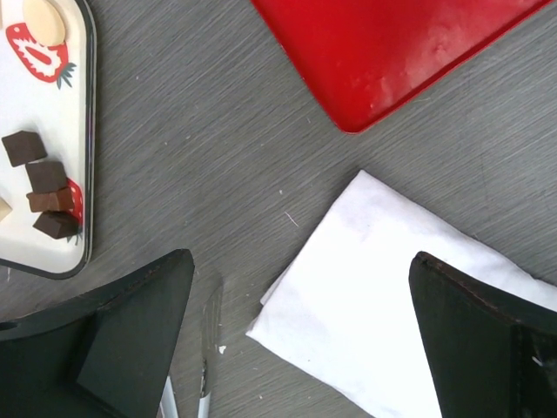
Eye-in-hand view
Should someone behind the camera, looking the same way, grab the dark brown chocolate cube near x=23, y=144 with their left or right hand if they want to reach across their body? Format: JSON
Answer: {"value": "right"}
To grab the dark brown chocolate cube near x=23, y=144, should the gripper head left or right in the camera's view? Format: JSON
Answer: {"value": "left"}
